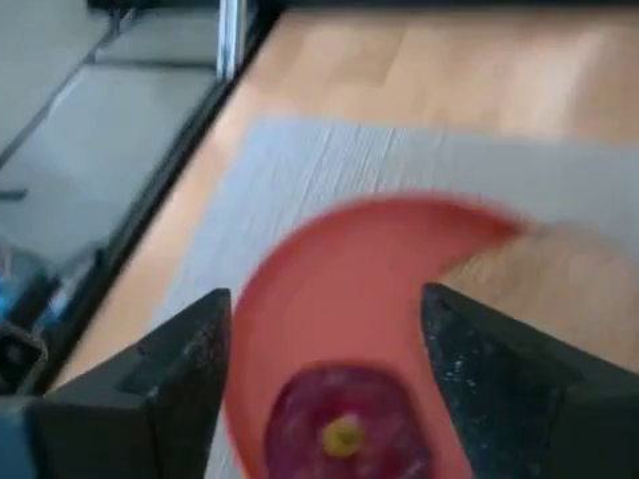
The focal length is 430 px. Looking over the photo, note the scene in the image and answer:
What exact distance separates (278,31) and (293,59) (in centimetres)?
6.1

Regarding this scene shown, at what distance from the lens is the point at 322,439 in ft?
0.521

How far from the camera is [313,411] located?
164mm

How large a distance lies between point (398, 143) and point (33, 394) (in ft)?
1.043

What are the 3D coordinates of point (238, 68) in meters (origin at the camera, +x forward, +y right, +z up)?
(0.442, -0.084, 0.178)

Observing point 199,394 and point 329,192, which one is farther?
point 329,192

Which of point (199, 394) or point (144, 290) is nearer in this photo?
point (199, 394)

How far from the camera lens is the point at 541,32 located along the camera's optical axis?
1.273ft

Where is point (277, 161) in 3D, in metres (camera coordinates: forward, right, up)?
(0.359, -0.036, 0.065)

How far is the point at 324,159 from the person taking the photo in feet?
1.152

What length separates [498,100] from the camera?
1.155ft

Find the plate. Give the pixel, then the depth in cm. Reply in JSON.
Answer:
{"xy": [372, 288], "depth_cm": 26.4}

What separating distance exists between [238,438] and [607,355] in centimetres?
17.3

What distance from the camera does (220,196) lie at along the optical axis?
35.0 cm

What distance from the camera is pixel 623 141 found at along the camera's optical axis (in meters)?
0.310

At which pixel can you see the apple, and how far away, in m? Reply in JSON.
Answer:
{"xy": [340, 425], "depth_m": 0.159}

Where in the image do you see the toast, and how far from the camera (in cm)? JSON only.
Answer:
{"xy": [565, 288], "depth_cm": 21.5}

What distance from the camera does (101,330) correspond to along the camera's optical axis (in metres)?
0.296

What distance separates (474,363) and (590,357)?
1.8 centimetres

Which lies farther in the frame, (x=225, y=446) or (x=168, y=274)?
(x=168, y=274)
